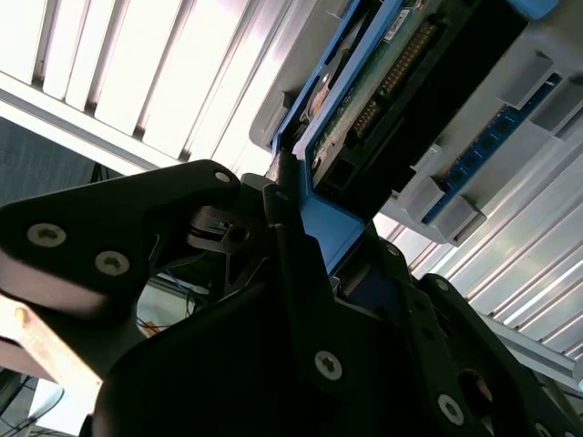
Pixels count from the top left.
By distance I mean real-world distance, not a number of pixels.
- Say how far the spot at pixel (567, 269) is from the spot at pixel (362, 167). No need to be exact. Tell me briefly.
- 354 mm or so.
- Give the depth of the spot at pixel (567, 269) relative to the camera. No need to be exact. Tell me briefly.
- Looks like 356 mm.
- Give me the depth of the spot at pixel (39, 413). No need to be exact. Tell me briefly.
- Its depth is about 1640 mm.
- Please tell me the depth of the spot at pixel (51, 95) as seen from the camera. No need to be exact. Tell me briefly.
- 276 mm from the camera.
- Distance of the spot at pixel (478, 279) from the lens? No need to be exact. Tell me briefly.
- Approximately 363 mm.
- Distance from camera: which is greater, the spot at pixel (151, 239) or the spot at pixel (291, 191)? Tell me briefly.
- The more distant is the spot at pixel (291, 191).
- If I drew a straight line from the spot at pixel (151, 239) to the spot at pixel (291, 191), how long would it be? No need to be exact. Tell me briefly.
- I get 53 mm.
